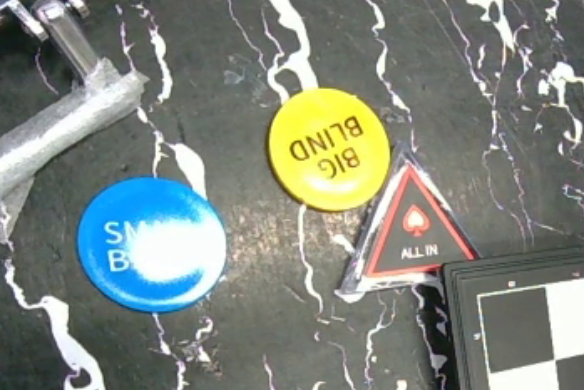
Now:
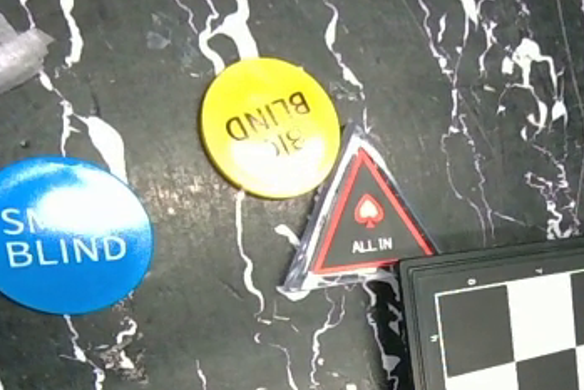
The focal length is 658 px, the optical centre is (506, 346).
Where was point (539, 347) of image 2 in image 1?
[578, 346]
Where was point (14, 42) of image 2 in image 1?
[118, 83]
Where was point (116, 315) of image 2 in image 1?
[195, 314]
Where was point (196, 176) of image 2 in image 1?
[264, 192]
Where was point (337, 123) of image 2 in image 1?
[387, 143]
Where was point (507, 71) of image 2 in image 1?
[543, 92]
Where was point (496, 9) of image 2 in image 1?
[531, 36]
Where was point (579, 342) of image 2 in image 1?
out of view
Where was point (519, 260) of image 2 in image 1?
[556, 264]
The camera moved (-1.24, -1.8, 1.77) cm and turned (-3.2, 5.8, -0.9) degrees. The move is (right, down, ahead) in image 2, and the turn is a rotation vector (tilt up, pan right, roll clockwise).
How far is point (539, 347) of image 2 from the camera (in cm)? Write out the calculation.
Match in image 1: (578, 346)
Lens distortion: small
Corrected for the turn = (578, 346) rotated by (3.2, -5.8, 0.9) degrees = (511, 310)
Disparity in y = 310 - 347 = -37 px
Pixels from centre = 310 - 346 = -36 px
Depth = (focal length · move down - pixels from centre · move ahead) / disparity = (658 · (-1.8) - (-36) · 1.77) / (-37) = (-1184.4 - (-63.72)) / (-37) = -1120.68 / (-37) = 30.3 cm
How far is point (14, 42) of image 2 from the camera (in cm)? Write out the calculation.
Match in image 1: (118, 83)
Lens distortion: too large to triangulate
Depth ≈ 18.8 cm
